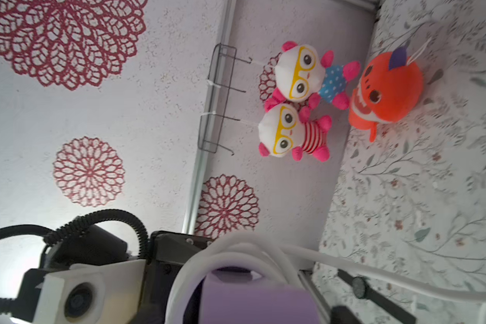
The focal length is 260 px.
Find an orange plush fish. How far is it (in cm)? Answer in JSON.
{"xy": [392, 82], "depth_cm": 43.4}
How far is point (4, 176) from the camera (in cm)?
63.5
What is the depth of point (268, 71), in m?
0.68
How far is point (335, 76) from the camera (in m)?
0.63
